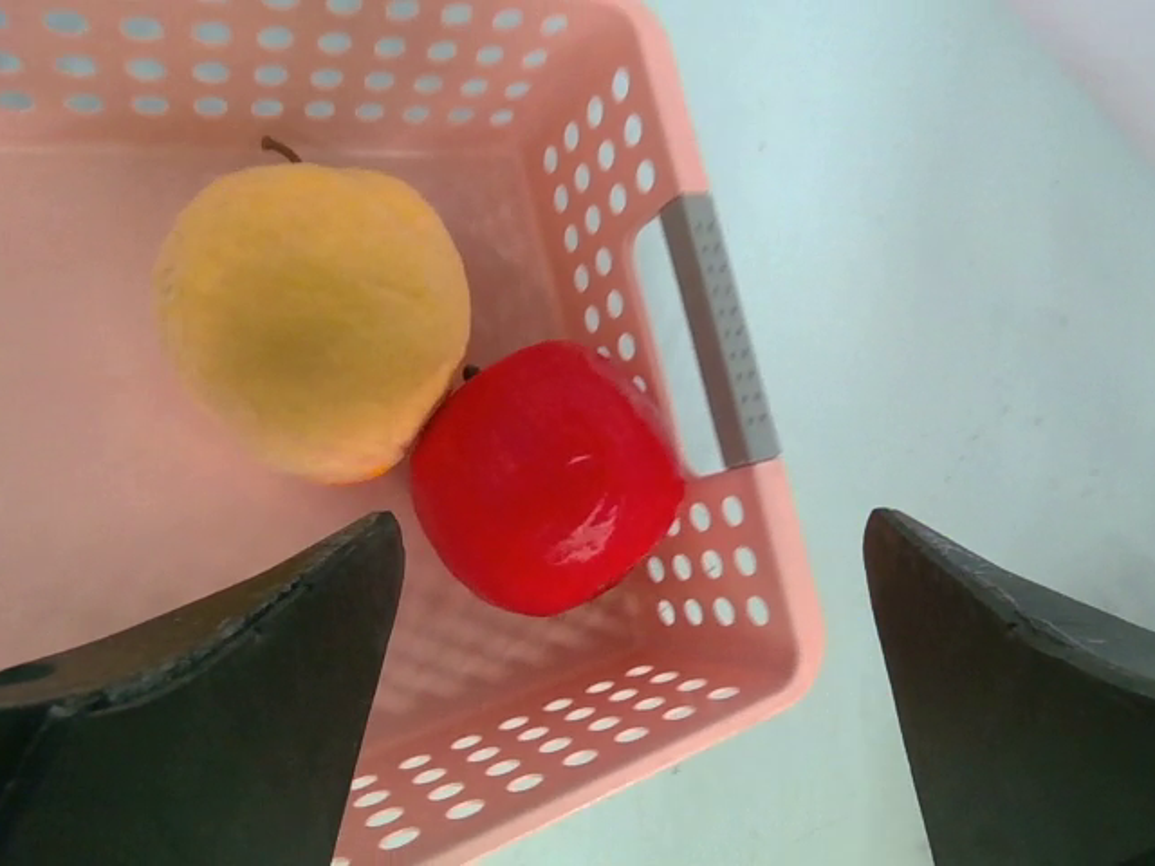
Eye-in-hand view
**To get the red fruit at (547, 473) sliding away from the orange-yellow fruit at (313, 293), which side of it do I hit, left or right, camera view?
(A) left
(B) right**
(A)

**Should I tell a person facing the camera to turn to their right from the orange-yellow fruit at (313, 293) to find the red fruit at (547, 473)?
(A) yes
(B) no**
(B)

